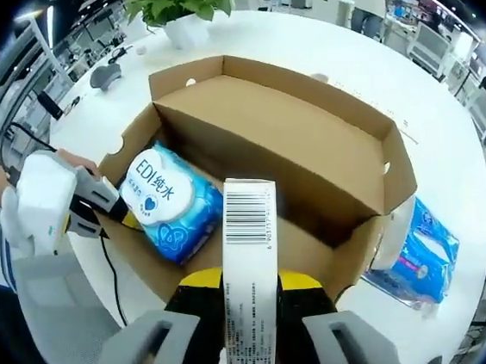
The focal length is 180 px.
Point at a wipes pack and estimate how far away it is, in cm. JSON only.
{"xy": [176, 206], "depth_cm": 16.9}
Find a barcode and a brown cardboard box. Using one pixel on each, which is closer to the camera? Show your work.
Barcode: pixel (246, 208), depth ≈ 10.1 cm
Brown cardboard box: pixel (252, 120), depth ≈ 17.7 cm
Depths: 10.1 < 17.7
Closer: barcode
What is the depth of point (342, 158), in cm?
15.3
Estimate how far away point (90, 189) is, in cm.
14.3
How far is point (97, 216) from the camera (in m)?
0.15
